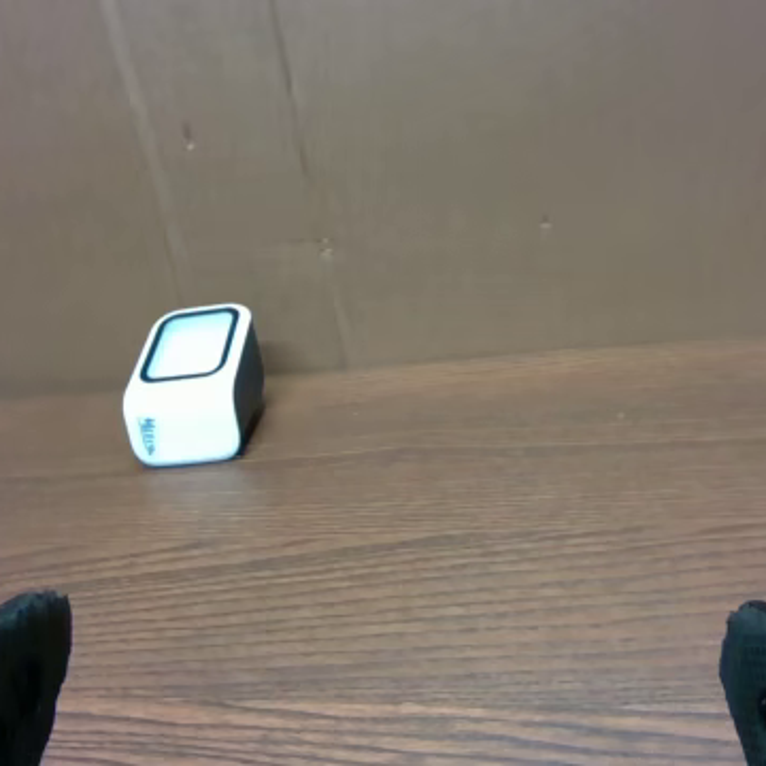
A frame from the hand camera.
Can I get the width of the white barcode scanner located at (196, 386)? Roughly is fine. 11 cm.
